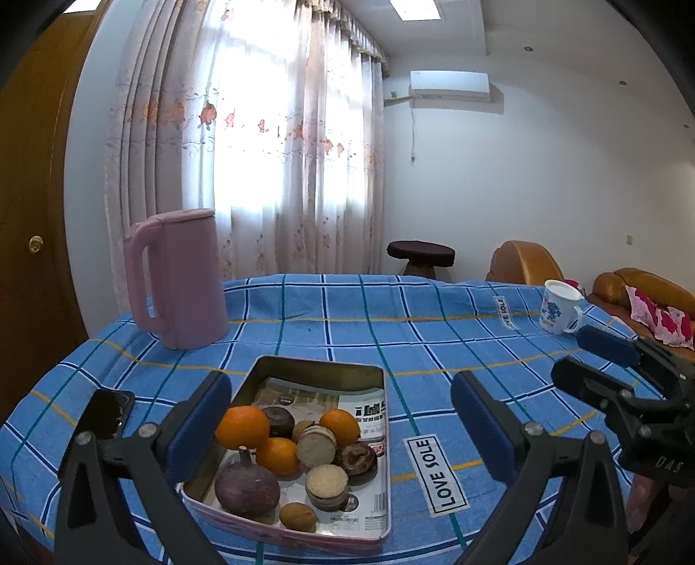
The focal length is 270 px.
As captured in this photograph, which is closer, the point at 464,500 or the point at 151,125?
the point at 464,500

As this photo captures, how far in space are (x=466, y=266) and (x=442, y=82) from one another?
6.205ft

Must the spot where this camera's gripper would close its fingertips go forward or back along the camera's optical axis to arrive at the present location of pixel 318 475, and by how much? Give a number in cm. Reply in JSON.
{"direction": "forward", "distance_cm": 4.3}

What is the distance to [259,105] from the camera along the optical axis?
1.04 metres

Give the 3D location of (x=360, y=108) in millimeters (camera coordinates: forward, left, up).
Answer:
(1855, -175, 1616)

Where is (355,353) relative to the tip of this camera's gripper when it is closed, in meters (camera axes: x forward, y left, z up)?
(0.263, -0.024, -0.049)

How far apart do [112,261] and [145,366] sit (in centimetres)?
59.2

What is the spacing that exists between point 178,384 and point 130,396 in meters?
0.07

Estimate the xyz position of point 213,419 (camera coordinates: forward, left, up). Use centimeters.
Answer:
(8.5, 4.8, -4.6)

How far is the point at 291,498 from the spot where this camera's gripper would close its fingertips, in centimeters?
14.7

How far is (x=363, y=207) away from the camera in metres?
2.21

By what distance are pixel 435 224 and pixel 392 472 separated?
259.4cm

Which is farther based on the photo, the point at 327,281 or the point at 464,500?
the point at 327,281

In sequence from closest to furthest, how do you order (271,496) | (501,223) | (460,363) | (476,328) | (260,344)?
(271,496), (460,363), (260,344), (476,328), (501,223)

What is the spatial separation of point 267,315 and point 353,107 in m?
2.08

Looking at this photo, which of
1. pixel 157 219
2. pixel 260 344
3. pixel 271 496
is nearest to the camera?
pixel 271 496

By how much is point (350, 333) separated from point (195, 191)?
35.57 inches

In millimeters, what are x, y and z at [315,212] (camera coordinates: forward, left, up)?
(1652, 160, 548)

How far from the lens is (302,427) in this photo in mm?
228

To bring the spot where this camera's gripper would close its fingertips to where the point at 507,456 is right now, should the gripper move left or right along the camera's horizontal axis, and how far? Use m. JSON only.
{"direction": "right", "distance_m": 0.052}

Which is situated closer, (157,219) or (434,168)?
(157,219)

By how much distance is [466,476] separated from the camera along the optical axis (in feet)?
0.62

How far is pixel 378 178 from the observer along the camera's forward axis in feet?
7.70

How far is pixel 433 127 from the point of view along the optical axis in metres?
2.14

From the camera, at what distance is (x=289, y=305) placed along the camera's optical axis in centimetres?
49.8

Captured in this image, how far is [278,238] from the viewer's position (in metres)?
1.48

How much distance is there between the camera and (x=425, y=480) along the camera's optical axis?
0.19 metres
